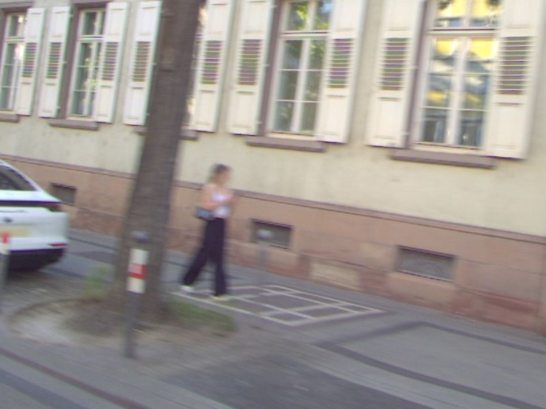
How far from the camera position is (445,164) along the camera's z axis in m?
9.21

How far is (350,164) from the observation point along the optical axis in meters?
10.3

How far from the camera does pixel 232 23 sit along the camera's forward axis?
12155mm

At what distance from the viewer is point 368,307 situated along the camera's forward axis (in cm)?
896

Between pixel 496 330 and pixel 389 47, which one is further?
pixel 389 47

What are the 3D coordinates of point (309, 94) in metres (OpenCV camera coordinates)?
(0.67, -1.86, 11.77)

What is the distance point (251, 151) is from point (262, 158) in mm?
312

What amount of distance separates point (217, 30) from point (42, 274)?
17.7ft

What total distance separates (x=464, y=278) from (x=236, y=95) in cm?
519

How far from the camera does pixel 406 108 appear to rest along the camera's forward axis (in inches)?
382

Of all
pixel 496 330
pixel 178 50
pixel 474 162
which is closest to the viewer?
pixel 178 50

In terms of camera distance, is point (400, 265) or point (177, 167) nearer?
point (177, 167)

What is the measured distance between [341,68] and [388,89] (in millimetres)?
938

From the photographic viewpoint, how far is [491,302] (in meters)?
8.54

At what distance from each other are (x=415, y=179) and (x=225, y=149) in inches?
151

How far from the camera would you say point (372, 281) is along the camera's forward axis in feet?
32.0

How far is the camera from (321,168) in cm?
1067

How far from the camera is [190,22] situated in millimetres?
6658

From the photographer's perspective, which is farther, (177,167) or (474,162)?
(474,162)

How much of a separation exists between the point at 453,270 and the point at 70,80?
9909 mm

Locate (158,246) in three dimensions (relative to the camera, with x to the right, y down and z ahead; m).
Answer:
(-1.07, 0.39, 6.73)

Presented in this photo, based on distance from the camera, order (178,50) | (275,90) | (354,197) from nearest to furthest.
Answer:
(178,50), (354,197), (275,90)

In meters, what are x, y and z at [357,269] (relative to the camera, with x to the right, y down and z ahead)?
(1.28, 0.93, 9.93)
